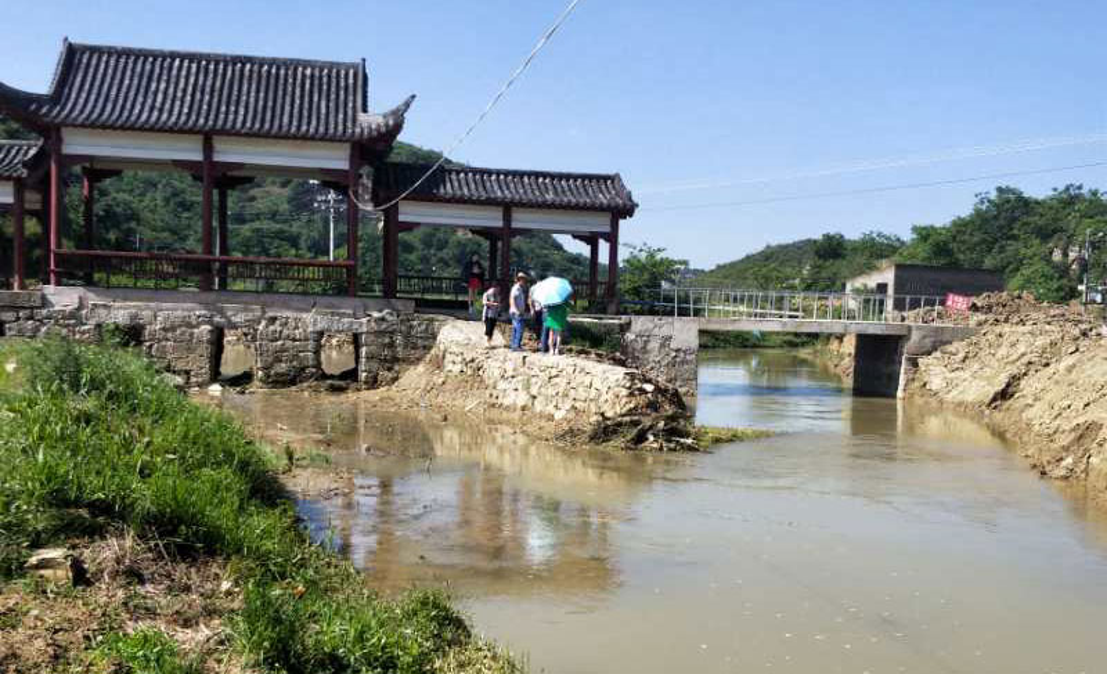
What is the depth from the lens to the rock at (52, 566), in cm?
503.5
